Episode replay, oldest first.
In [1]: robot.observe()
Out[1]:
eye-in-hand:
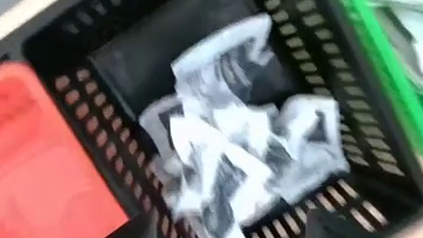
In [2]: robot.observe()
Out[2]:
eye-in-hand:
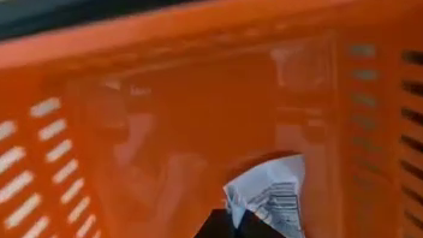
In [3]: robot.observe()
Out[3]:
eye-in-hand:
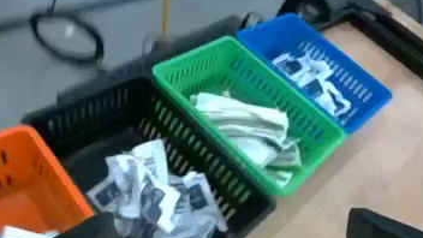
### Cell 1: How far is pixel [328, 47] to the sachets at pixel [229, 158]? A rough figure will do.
approx 6 cm

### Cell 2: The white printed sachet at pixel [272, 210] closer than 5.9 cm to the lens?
No.

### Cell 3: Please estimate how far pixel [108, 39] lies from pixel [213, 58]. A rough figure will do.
141 cm

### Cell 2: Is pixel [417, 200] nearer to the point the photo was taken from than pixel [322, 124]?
Yes.

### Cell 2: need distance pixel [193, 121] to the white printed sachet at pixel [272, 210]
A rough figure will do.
I get 4 cm.

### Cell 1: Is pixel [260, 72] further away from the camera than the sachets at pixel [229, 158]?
Yes.

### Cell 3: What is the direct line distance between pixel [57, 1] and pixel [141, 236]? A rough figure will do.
It comes to 174 cm.

